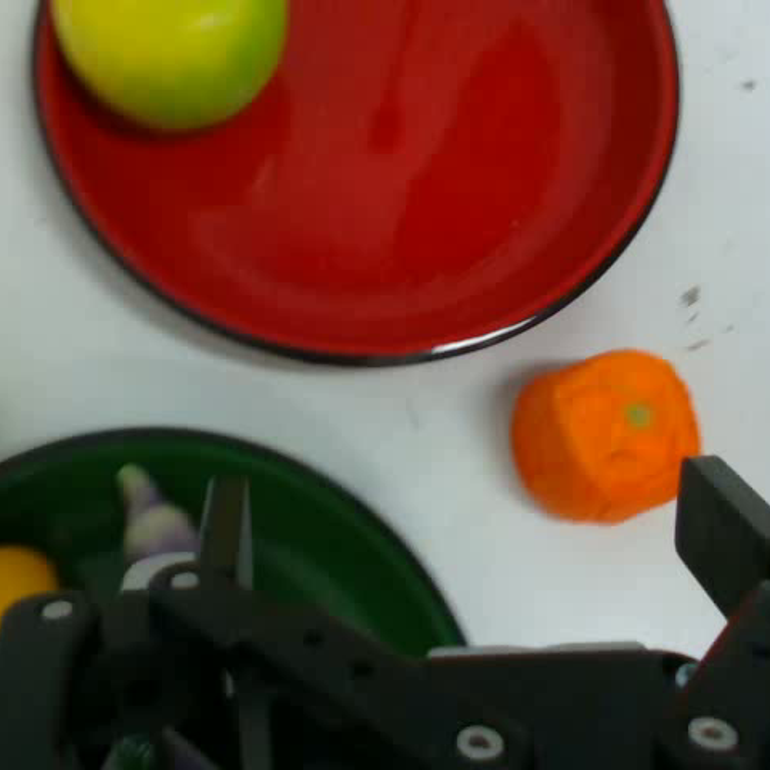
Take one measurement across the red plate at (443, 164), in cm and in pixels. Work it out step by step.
True size ≈ 22.0 cm
Edge pixels: (64, 181), (661, 181)
Apparent size = 661 - 64 = 597 px
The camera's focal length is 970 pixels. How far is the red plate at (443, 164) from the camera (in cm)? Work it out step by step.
Distance from the camera = focal length · true size / apparent size = 970 · 22.0 / 597 = 35.7 cm
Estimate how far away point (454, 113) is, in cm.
40.3
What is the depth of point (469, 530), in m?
0.368
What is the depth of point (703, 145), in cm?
41.3
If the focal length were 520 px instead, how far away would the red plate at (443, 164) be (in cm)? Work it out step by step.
Distance from the camera = focal length · true size / apparent size = 520 · 22.0 / 597 = 19.2 cm
